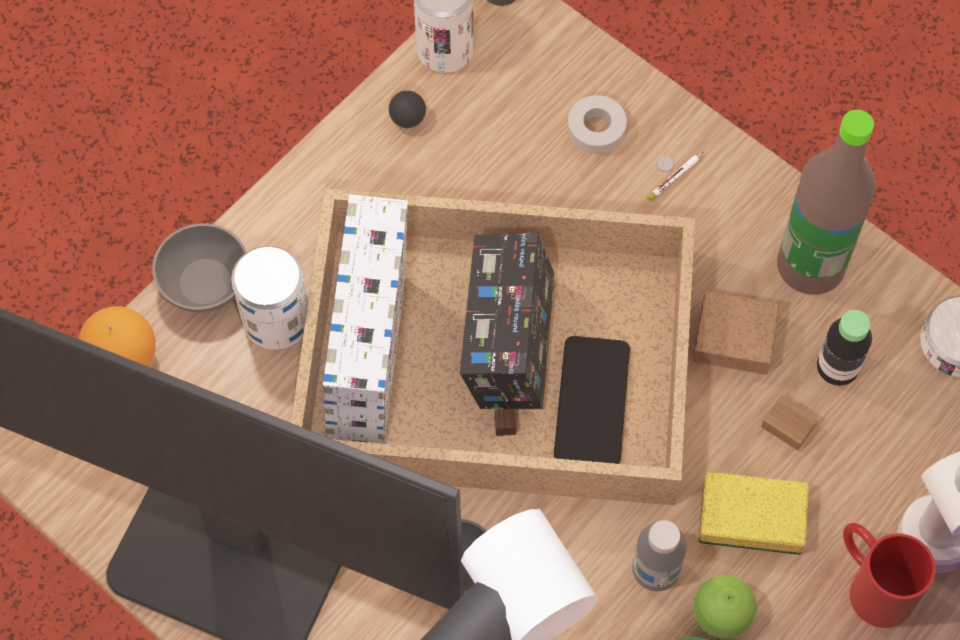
Question: What's the straight distance from the ball at (407, 109) over to the block at (789, 422)? Round it. Use a full sentence.
Answer: The real-world distance between the ball at (407, 109) and the block at (789, 422) is approximately 0.6 m.

Question: How far is the block at (789, 422) from me, looking through this camera? Round it. Use a full sentence.
Answer: The block at (789, 422) appears at a camera distance of 2.1 m.

Question: Camera distance of the spot at (30, 212)? Round it. Use a full sentence.
Answer: Measured from the camera, the spot at (30, 212) is 2.9 m away.

